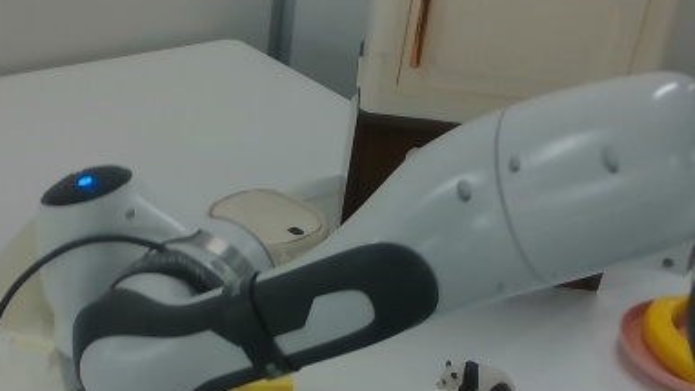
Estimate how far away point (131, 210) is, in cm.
77.7
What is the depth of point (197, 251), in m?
0.759
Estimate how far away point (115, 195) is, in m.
0.775
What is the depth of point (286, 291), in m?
0.652
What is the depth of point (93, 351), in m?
0.706
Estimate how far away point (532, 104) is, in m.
0.628
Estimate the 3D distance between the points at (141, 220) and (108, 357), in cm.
12.1
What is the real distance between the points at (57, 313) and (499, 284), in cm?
34.7
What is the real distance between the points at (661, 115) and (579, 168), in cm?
4.8
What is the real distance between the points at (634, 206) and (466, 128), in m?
0.114
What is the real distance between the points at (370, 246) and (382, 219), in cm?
1.9
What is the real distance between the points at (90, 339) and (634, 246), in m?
0.334
